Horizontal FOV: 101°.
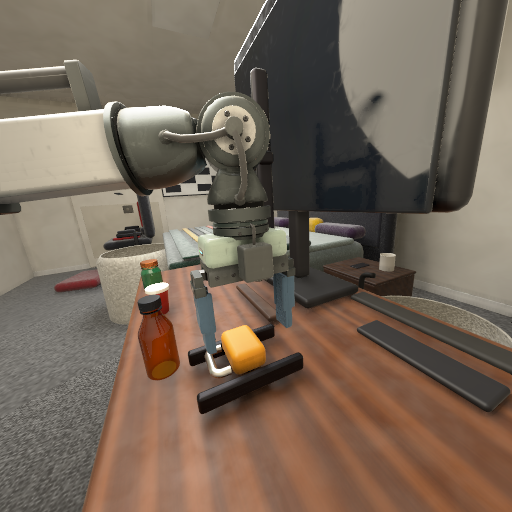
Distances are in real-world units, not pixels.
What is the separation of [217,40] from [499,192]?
117.93 inches

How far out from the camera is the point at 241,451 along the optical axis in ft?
0.759

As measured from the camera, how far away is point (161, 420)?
0.271 metres

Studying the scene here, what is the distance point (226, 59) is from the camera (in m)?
2.600

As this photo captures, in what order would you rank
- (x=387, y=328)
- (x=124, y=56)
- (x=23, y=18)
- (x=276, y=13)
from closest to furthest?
(x=387, y=328)
(x=276, y=13)
(x=23, y=18)
(x=124, y=56)

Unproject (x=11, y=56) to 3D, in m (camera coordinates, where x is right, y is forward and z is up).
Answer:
(-2.680, 2.300, 2.187)

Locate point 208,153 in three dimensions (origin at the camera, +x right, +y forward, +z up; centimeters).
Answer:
(-4.4, 19.5, 9.5)

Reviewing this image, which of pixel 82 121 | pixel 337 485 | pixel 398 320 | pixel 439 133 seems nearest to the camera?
pixel 82 121

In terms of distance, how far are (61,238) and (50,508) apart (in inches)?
161.25

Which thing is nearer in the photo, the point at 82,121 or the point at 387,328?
the point at 82,121

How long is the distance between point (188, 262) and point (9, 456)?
112.0cm

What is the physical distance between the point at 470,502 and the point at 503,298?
2238mm

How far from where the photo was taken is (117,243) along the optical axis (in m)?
2.956

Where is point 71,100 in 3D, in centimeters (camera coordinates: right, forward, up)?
(-288.3, 327.9, 243.0)

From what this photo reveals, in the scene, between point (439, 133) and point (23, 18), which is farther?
point (23, 18)

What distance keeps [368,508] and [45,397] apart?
172.6 cm

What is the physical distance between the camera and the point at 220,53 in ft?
8.164

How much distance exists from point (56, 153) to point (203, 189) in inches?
177.03

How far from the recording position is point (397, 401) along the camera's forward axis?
274 mm

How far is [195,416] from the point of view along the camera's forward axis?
27.3cm

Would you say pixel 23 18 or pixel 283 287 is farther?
pixel 23 18

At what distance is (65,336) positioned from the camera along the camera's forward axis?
1760 mm

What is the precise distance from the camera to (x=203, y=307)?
0.227 metres
